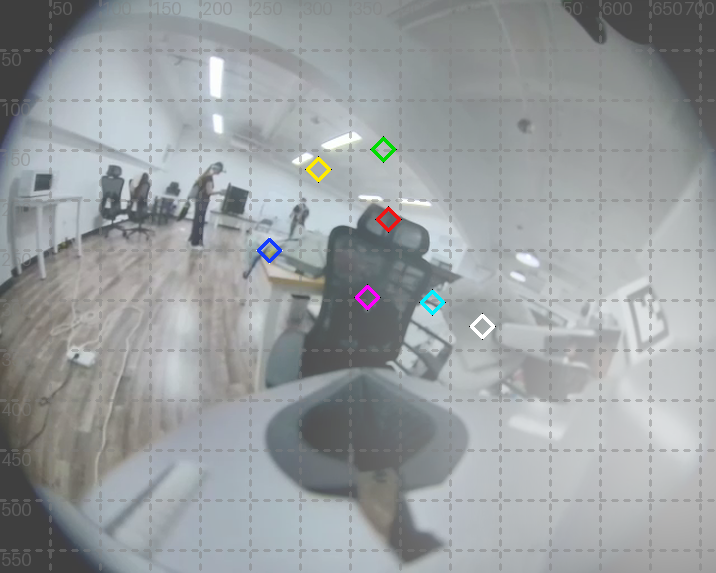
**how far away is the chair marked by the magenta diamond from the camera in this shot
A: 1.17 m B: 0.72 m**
B

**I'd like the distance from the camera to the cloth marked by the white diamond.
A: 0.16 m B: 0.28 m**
A

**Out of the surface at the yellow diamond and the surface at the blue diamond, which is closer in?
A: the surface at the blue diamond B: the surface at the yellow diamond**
A

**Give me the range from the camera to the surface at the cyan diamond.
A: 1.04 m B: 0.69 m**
A

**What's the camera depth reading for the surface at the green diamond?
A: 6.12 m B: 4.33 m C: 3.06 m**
C

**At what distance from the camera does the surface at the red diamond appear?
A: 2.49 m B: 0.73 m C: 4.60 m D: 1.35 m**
B

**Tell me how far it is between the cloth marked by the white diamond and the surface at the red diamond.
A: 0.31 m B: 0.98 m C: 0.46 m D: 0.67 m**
D

